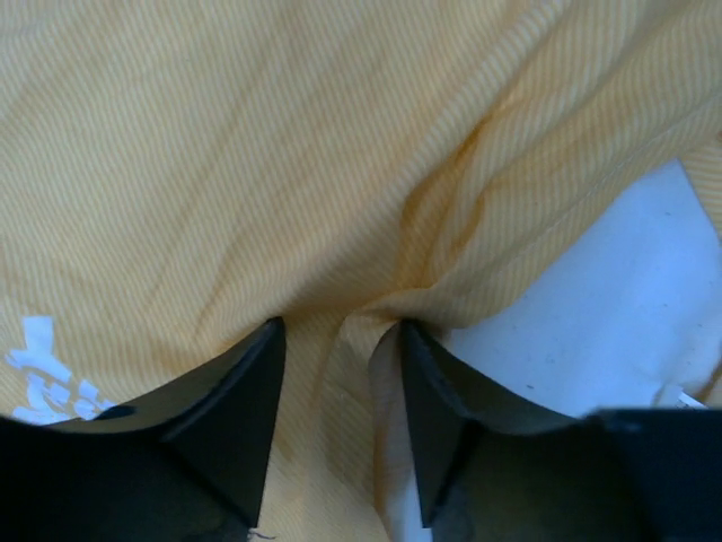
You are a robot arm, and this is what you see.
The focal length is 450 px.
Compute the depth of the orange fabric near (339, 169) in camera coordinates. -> about 131 millimetres
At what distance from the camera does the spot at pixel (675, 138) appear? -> about 124 millimetres
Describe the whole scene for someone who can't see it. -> Two dark gripper fingers reach in from the bottom of the view and close around a fold of yellow-orange cloth. The cloth fills most of the picture, with a pale printed design at the lower left. A plain white surface shows at the right.
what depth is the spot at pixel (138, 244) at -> about 141 millimetres
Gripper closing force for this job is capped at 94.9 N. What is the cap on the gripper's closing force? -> The closing force is capped at 94.9 N.
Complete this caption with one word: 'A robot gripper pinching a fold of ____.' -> Fabric
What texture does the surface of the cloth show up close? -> Fine, ribbed lines
